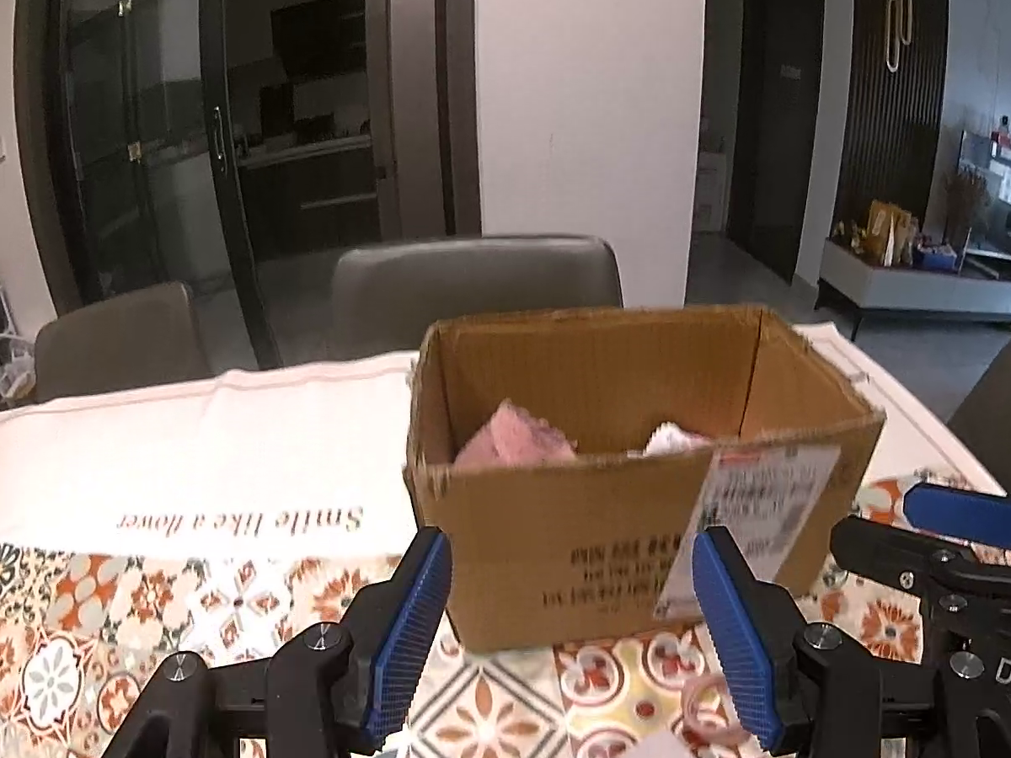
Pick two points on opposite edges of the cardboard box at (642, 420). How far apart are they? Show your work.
Actual size ≈ 19.9 cm
Edges: (635, 310), (656, 625)
Apparent size = √((656 - 635)² + (625 - 310)²) = 316 px
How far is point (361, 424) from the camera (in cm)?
47.4
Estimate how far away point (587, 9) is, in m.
1.00
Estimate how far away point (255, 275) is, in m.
1.34
